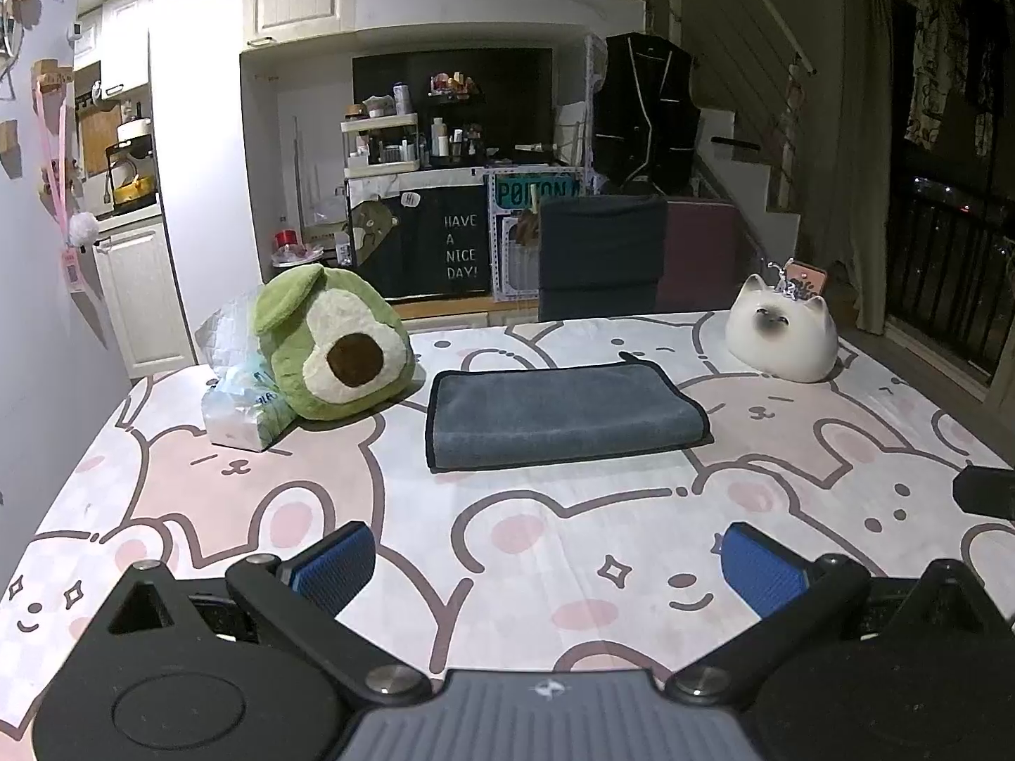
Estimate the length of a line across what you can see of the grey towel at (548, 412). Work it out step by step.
Actual size ≈ 29.8 cm
Edge pixels: (425, 425), (690, 398)
Size in pixels = √((690 - 425)² + (425 - 398)²) = 266 px
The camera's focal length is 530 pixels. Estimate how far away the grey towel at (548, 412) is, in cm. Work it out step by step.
Depth = focal length · actual size / size in pixels = 530 · 29.8 / 266 = 59.4 cm
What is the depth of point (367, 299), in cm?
60.1
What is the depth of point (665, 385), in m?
0.633
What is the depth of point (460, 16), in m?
1.609
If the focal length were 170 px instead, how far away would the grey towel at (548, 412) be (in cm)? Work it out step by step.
Depth = focal length · actual size / size in pixels = 170 · 29.8 / 266 = 19.0 cm
